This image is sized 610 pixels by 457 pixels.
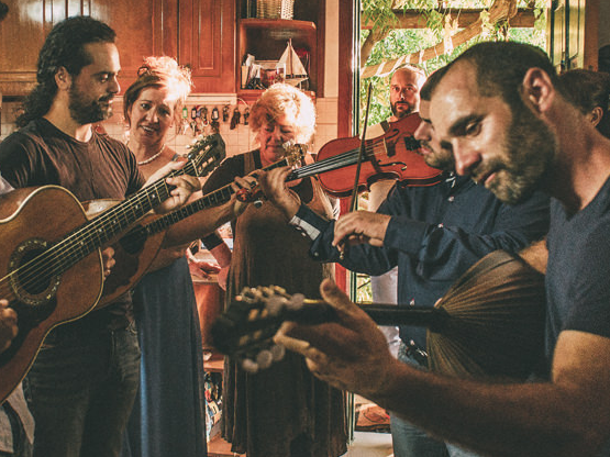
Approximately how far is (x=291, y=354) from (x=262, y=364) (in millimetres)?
1874

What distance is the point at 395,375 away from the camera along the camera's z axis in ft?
2.71

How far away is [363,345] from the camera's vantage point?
2.70 feet

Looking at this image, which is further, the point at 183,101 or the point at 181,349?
the point at 183,101

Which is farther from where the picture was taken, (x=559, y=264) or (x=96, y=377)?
(x=96, y=377)

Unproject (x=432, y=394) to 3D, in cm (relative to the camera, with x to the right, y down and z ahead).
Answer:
(17, 22, 84)

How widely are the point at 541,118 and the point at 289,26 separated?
283 cm

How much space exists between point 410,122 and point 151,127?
3.54 ft

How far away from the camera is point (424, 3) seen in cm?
528

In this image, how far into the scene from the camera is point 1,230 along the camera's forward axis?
135 cm

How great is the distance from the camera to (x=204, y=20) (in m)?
3.58

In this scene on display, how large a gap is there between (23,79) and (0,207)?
2.66 m

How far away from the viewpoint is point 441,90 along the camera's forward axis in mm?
1143

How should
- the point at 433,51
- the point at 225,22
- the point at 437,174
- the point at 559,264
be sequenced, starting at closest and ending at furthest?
1. the point at 559,264
2. the point at 437,174
3. the point at 225,22
4. the point at 433,51

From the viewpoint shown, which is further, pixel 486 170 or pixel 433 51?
pixel 433 51

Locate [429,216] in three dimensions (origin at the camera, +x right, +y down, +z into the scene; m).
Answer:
(0.41, -0.04, 2.06)

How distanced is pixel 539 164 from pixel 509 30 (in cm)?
549

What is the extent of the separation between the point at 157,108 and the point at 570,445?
213 centimetres

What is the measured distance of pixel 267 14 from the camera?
3573 mm

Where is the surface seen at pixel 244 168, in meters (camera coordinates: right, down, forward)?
(-0.27, -0.26, 2.71)

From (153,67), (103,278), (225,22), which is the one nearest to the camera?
(103,278)

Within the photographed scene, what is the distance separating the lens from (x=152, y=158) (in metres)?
2.73

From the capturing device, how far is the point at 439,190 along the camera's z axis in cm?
209
